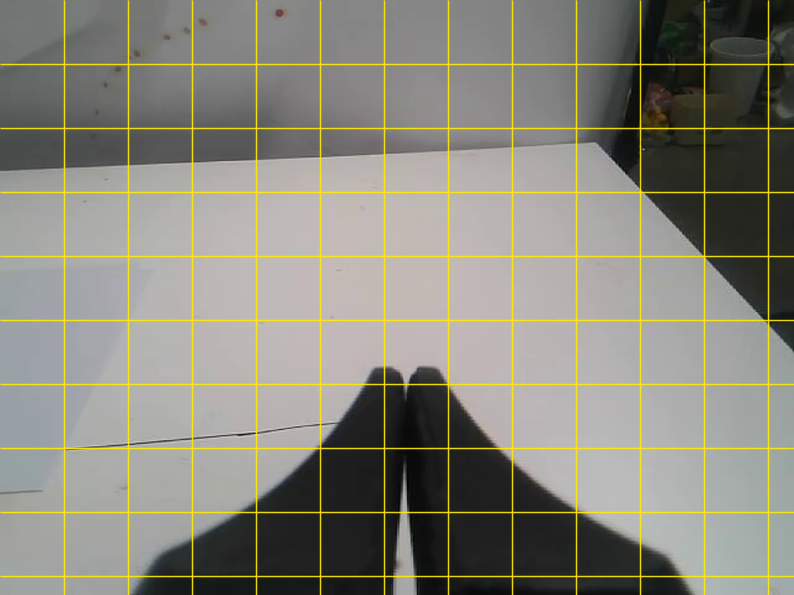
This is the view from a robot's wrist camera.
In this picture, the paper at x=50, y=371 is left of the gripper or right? left
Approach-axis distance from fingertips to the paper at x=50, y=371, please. 0.250 m
